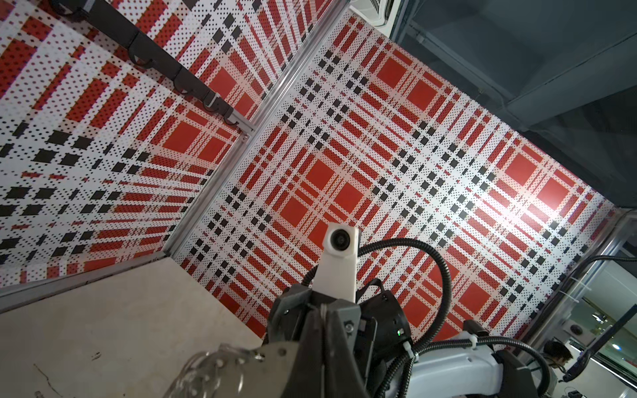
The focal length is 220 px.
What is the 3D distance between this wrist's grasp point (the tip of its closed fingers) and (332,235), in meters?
0.15

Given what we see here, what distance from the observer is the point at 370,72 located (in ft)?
2.32

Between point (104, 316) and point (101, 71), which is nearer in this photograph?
point (101, 71)

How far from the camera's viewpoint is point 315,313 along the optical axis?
0.294ft

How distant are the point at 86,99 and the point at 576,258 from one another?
1186mm

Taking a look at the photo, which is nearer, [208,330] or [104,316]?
[104,316]

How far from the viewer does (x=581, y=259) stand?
65.8 cm

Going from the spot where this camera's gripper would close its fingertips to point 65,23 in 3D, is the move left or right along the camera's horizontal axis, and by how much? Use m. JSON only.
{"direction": "left", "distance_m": 0.301}

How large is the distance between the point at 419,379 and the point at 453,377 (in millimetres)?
51

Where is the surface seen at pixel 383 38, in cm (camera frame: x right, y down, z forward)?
(18.8, -46.4, 70.4)

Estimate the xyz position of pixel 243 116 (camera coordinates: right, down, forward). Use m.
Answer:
(-0.216, -0.202, 0.605)

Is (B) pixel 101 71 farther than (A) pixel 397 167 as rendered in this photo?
No

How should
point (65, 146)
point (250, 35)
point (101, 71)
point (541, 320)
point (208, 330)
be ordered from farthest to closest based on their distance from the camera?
point (541, 320)
point (208, 330)
point (250, 35)
point (65, 146)
point (101, 71)

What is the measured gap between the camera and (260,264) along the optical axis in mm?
735

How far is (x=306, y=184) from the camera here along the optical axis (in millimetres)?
723

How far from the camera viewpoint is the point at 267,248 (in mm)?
733

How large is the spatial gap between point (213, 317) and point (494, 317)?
2.692 ft

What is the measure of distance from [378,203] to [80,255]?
744 millimetres

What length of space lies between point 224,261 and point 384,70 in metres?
0.77

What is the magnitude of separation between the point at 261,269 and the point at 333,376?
0.72 metres

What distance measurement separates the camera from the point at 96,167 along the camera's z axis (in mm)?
406

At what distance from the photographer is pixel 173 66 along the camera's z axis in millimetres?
353

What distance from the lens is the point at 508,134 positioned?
67.5 centimetres

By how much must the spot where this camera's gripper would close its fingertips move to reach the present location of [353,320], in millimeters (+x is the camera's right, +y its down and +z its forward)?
(27, 48, 98)

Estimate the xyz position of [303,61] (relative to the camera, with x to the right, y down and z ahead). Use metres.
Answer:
(-0.064, -0.397, 0.702)

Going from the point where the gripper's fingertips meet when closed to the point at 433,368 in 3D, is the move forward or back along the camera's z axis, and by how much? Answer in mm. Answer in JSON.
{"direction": "forward", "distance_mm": 211}

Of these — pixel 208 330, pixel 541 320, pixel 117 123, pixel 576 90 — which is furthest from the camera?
pixel 576 90
